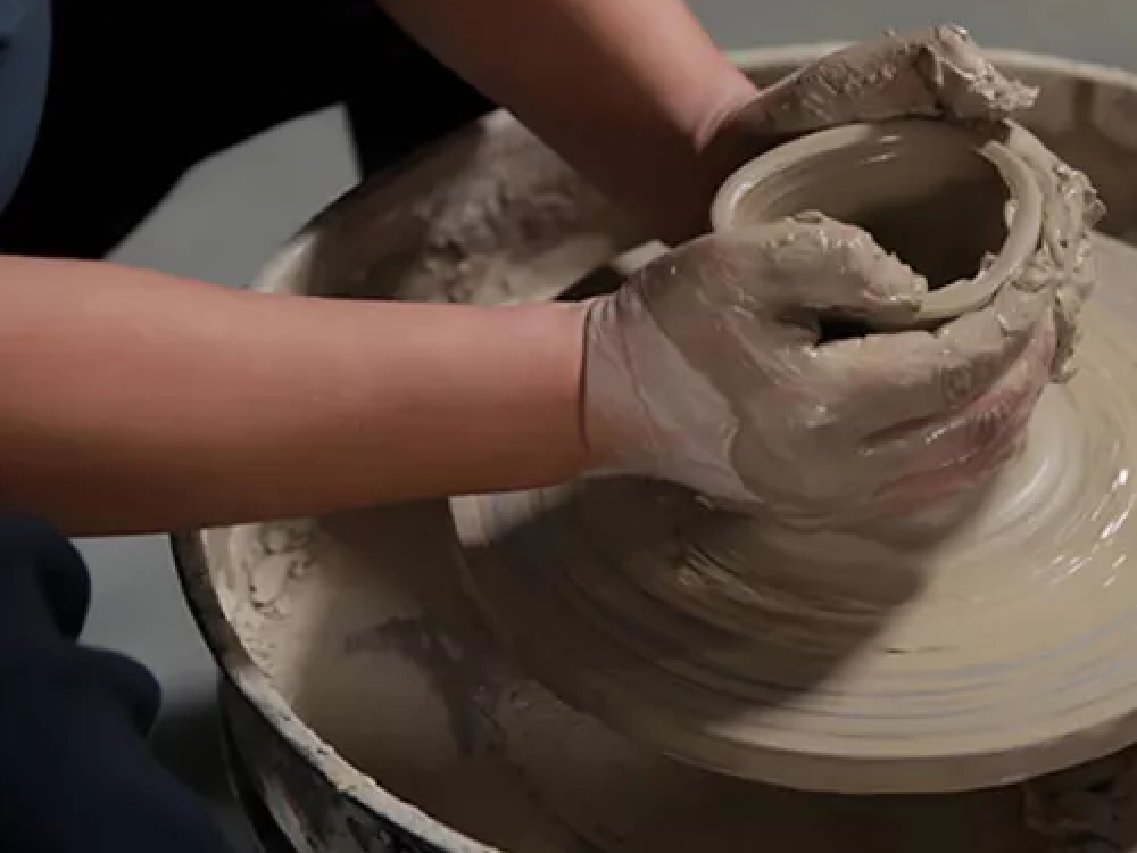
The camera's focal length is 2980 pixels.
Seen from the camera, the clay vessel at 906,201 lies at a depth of 1.08 meters.
